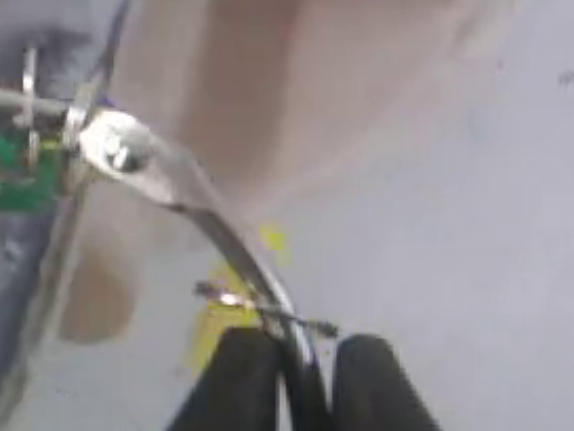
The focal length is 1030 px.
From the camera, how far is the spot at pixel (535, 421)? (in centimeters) 39.6 centimeters
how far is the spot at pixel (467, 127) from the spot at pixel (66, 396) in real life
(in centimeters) 17.9 centimeters
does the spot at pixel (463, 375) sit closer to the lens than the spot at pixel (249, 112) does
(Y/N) N
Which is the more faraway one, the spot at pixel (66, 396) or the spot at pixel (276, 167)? the spot at pixel (66, 396)
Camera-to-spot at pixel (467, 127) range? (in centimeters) 40.0 centimeters
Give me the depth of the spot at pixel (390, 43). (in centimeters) 29.1 centimeters
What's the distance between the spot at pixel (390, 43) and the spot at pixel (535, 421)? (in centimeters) 17.6 centimeters
